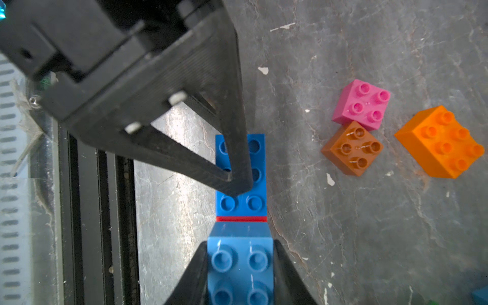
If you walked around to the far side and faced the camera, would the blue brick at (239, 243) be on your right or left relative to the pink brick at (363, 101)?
right
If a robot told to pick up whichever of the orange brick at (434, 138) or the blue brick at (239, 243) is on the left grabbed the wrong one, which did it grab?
the orange brick
